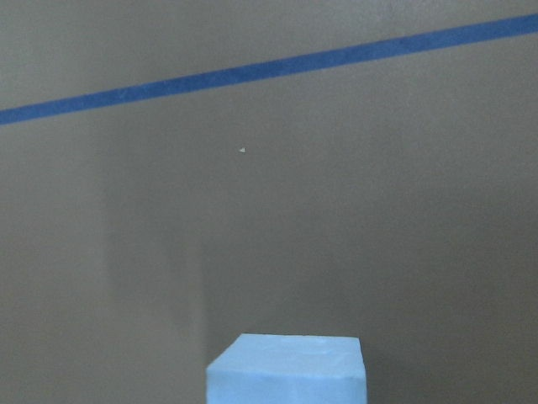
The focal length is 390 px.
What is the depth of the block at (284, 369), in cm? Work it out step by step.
Real size: about 6.1 cm
Edges: (207, 369), (364, 369)
Size in the image = 364 - 207 = 157 px
Depth = focal length * real size / size in the image = 390 * 6.1 / 157 = 15.2 cm
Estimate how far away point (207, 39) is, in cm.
22.9
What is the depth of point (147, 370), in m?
0.218
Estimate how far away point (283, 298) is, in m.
0.208
